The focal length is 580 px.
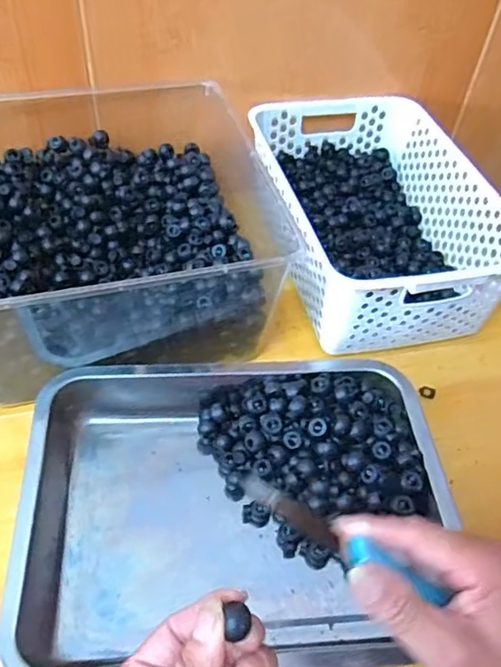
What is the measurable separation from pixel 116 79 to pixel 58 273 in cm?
21.8

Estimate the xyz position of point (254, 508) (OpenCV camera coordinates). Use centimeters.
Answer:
(0.3, 13.9, 45.7)

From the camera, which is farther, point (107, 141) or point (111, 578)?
point (107, 141)

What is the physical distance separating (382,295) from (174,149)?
12.31 inches

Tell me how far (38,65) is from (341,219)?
35.4 cm

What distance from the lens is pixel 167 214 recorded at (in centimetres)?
61.4

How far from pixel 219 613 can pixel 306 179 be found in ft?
1.784

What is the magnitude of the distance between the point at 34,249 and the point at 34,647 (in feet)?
1.146

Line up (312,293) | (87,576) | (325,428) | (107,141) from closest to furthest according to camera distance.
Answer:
(87,576) → (325,428) → (312,293) → (107,141)

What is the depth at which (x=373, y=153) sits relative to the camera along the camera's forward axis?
727mm

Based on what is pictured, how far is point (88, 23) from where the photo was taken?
569 millimetres

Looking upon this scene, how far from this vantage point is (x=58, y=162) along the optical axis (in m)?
0.612

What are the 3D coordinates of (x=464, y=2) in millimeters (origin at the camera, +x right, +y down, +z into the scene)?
(224, -347, 633)

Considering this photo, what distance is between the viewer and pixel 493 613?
0.273 meters

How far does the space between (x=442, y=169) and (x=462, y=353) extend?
8.11 inches

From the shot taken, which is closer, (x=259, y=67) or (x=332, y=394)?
(x=332, y=394)

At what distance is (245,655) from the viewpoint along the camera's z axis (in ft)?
0.880

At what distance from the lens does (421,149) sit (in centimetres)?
68.2

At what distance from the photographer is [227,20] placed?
0.597m

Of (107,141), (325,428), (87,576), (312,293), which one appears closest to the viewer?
(87,576)

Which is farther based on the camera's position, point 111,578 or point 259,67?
point 259,67

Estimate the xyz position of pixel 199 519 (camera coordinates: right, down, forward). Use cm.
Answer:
(-3.9, 14.4, 44.5)

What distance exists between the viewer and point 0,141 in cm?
63.3
